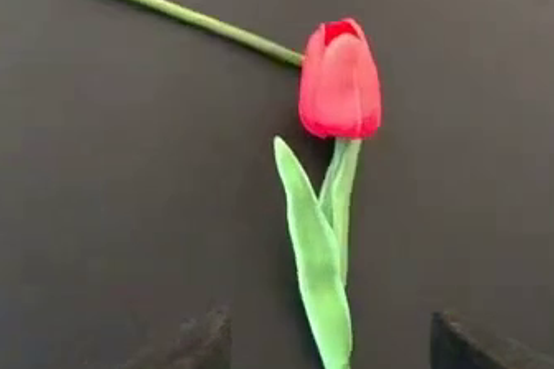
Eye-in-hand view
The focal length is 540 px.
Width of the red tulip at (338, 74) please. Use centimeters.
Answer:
approximately 3.0 cm
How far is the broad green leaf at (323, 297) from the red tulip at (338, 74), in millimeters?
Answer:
approximately 86 mm
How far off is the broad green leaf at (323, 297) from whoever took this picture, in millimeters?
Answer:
approximately 206 mm
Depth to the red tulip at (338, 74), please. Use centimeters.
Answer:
approximately 20.5 cm
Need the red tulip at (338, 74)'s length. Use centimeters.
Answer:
approximately 4.5 cm
